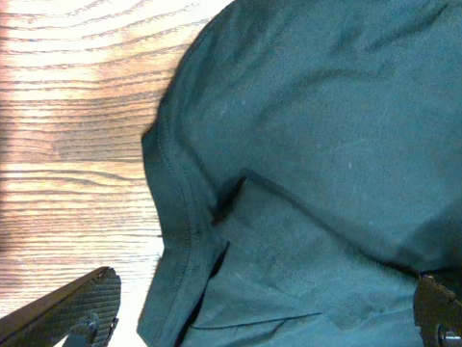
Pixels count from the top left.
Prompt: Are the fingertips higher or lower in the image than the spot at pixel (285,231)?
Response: The fingertips are lower in the image.

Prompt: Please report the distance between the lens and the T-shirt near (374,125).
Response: The camera is 22.4 cm from the T-shirt near (374,125).

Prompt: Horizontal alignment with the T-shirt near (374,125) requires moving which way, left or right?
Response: Right for the T-shirt near (374,125).

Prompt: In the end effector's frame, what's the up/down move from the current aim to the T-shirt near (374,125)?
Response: Approximately 0.5 cm up.

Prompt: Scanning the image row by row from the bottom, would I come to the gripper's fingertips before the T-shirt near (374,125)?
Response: Yes.

